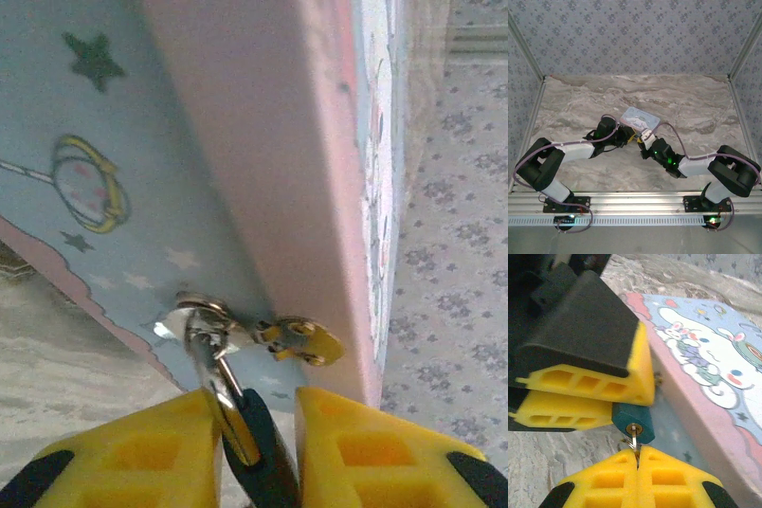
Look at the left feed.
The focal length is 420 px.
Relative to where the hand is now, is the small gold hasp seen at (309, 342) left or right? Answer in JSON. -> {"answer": "right"}
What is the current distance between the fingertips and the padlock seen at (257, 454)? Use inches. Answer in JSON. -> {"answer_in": 0.6}
